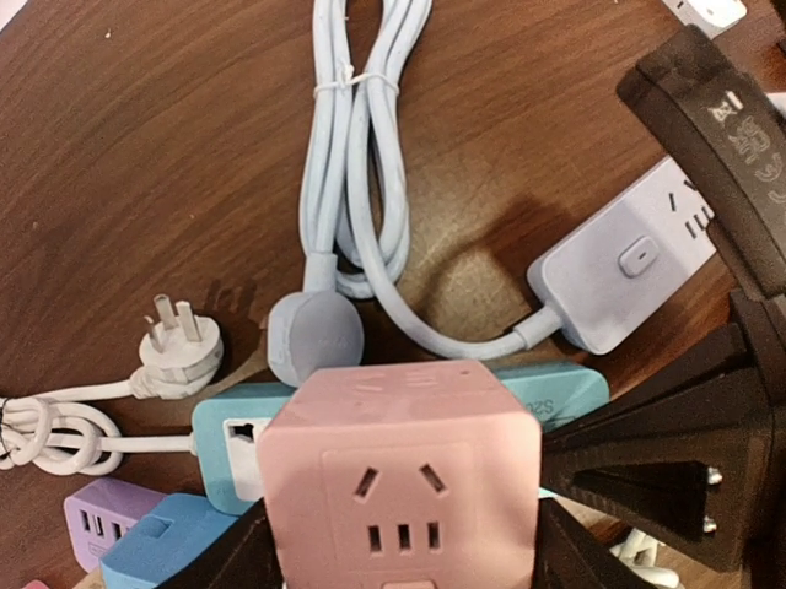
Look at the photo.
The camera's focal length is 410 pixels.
Query: A shout from the camera bounces off each object. Which of the pink adapter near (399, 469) or the plug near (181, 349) sends its echo back slower?
Result: the plug
Query: Pushing the plug from its left side in the image, would it travel toward the edge or the middle of the photo?
Result: the middle
Query: Would the pink adapter have a smaller row number than the plug in an image array where row 0 is the top?
Result: no
Query: Asked to hand over the left-hand one of the two as seen in the picture, which would you give, the pink adapter or the plug?
Result: the plug
Query: If the lens is focused on the pink adapter, should I tell the photographer to turn the focus nearer or farther to sharpen the plug?
Result: farther
